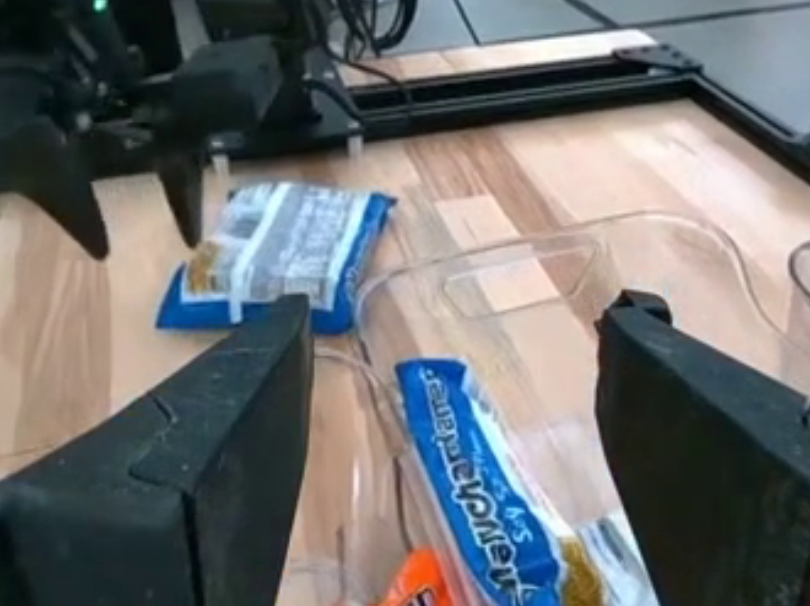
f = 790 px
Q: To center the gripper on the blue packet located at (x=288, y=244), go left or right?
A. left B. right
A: A.
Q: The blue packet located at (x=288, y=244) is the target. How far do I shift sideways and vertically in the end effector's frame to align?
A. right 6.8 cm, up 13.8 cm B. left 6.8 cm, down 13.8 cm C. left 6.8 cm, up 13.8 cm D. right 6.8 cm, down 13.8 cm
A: B.
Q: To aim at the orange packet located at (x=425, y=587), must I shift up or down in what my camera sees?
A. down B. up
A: A.
